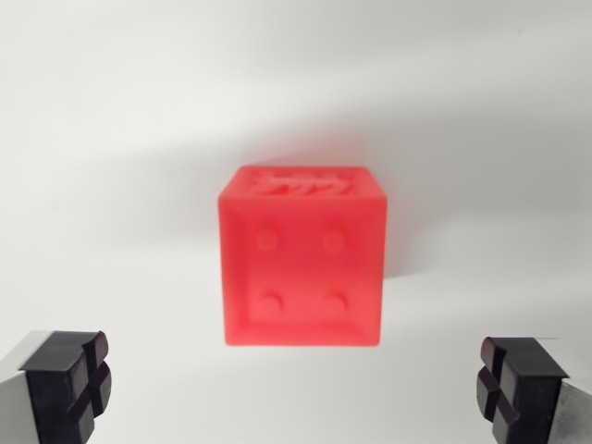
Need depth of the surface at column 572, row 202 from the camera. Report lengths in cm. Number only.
19.7
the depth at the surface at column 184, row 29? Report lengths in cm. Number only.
17.9
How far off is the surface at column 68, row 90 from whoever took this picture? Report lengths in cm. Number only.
18.6
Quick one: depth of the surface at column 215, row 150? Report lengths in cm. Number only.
19.2
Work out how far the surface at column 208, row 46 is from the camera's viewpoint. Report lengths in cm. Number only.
18.1
